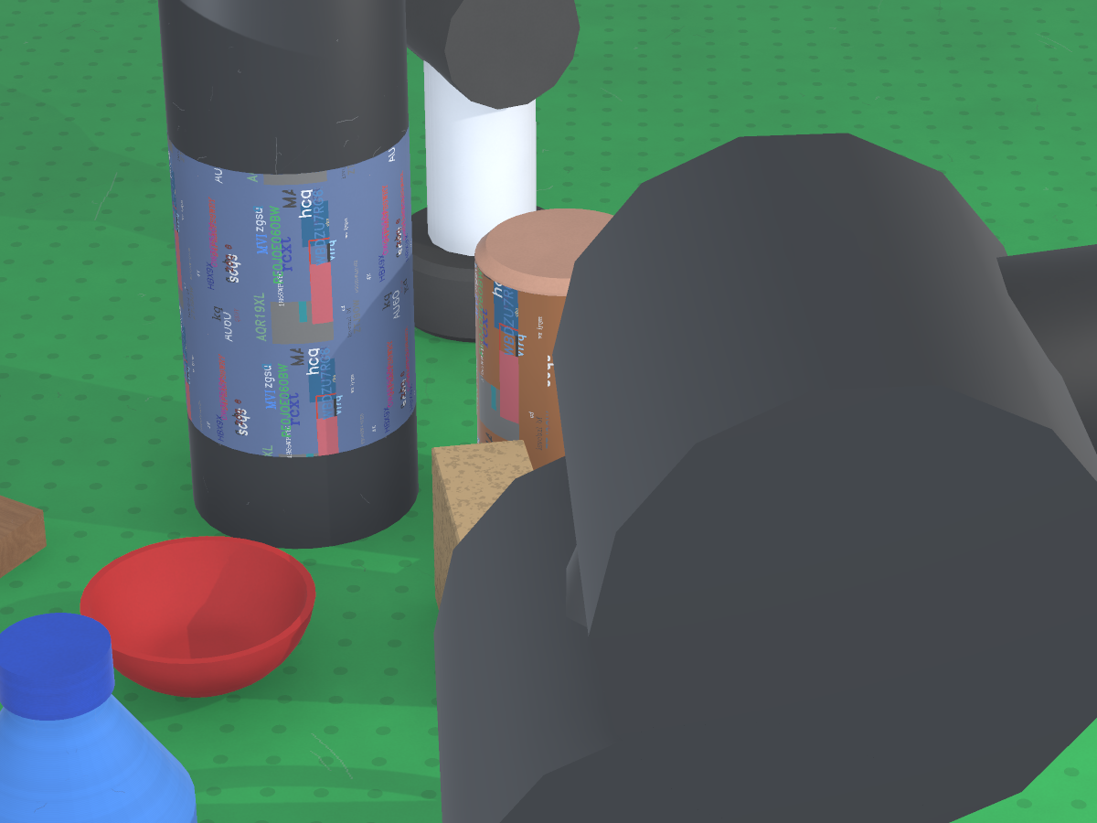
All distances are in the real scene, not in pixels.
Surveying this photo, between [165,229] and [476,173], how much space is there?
191 millimetres

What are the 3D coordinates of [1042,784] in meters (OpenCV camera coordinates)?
(0.165, 0.124, 0.970)

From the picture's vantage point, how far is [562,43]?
119.5 cm

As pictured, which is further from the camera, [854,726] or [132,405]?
[132,405]

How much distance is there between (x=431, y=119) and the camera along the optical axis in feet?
4.004

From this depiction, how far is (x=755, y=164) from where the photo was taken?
0.632m

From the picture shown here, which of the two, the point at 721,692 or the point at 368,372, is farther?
the point at 368,372

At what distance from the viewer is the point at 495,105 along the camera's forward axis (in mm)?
1194

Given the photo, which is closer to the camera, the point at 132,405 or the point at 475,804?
the point at 475,804

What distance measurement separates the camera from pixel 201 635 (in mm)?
1041

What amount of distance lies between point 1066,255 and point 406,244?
0.460 m

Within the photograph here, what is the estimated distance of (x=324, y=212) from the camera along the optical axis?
103.4 centimetres

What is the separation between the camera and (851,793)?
58.9cm

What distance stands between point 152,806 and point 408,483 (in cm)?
37.6

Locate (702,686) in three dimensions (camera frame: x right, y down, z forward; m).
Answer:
(0.030, 0.054, 0.574)

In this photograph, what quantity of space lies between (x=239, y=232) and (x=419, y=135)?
40.7 cm

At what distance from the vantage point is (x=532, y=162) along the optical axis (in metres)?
1.235
